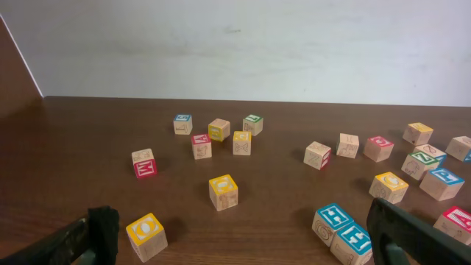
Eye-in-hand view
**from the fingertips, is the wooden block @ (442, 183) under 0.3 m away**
no

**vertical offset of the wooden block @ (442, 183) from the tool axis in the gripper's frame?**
0.131 m down

